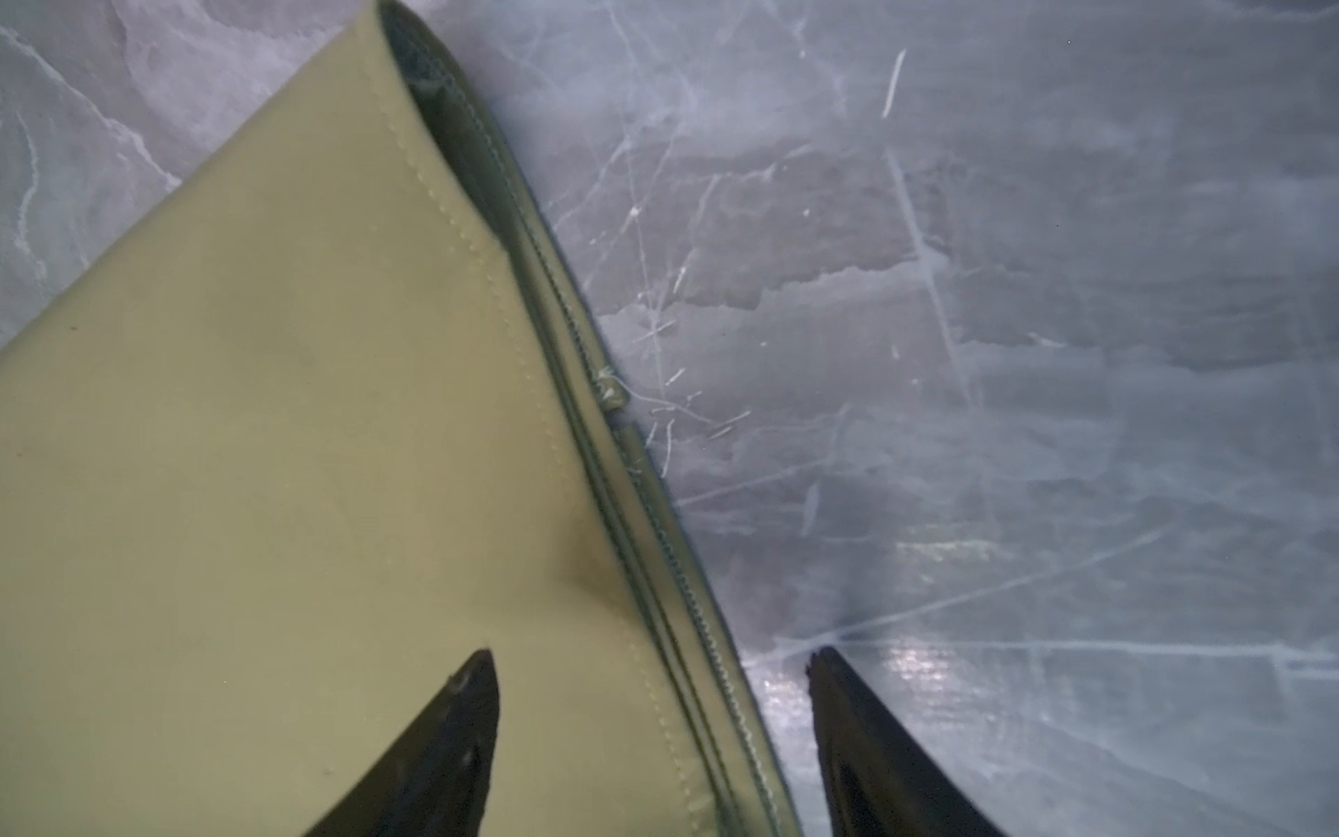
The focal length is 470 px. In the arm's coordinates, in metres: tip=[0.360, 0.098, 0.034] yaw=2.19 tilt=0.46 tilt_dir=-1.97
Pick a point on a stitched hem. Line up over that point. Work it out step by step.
Stitched hem: pixel (637, 508)
Going straight down, the gripper lands at: (668, 624)
Gap right in the image ≈ -0.007 m
Gap up in the image ≈ 0.026 m
Image right, in the arm's axes = (cos(yaw), sin(yaw)) = (cos(2.19), sin(2.19)) = (-0.580, 0.814)
Image up, in the arm's axes = (-sin(yaw), cos(yaw)) = (-0.814, -0.580)
Move = gap right · image right + gap up · image up = -0.007 · (-0.580, 0.814) + 0.026 · (-0.814, -0.580) = (-0.017, -0.021) m
Goal = tip + move = (0.360, 0.098) + (-0.017, -0.021) = (0.343, 0.077) m
Distance to move = √((-0.017)² + (-0.021)²) = 0.027 m
Already lined up (within 0.02 m)? 0.027 ≥ 0.02, so no
